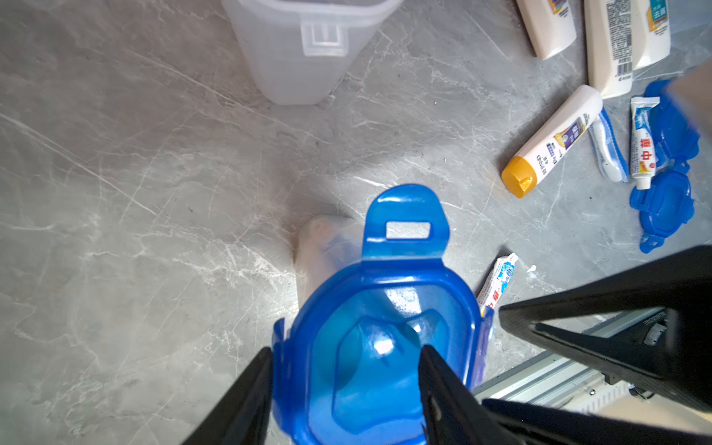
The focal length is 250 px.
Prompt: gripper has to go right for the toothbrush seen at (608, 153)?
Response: yes

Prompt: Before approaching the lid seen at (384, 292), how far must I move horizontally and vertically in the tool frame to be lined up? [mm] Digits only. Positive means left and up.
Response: (-13, 25)

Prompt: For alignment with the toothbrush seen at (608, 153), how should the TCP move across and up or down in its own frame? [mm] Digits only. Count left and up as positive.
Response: (-304, 20)

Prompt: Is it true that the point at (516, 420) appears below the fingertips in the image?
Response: yes

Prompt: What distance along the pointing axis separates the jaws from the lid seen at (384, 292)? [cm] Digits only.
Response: 0.7

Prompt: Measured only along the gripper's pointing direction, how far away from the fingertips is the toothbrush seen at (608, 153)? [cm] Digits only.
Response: 22.8

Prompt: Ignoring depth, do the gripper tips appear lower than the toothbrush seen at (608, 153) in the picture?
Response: yes

